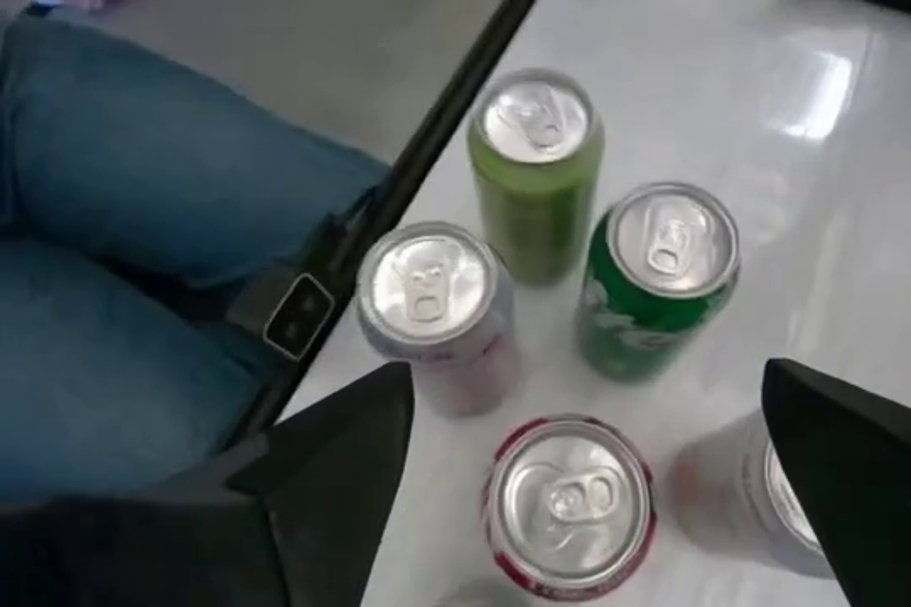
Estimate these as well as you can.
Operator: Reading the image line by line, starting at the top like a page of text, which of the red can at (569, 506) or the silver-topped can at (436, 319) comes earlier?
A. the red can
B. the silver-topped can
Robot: B.
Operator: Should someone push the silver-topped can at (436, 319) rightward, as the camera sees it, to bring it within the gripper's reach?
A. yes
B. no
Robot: A.
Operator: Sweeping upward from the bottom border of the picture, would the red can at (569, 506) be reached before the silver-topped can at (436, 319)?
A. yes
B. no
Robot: A.
